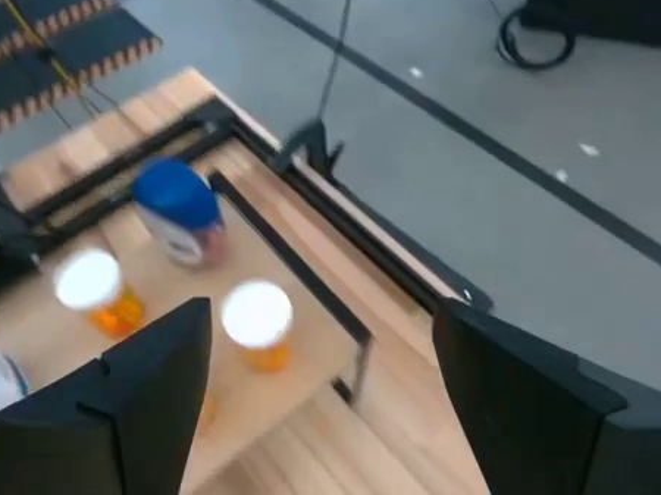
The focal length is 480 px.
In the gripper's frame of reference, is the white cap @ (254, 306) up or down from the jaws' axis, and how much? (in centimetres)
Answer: down by 9.8 centimetres
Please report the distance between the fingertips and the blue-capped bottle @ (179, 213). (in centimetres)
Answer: 24.7 centimetres
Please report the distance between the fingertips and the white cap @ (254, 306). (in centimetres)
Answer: 20.8 centimetres
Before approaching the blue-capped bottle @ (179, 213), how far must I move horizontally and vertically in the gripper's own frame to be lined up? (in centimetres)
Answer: left by 8.4 centimetres, then down by 5.0 centimetres
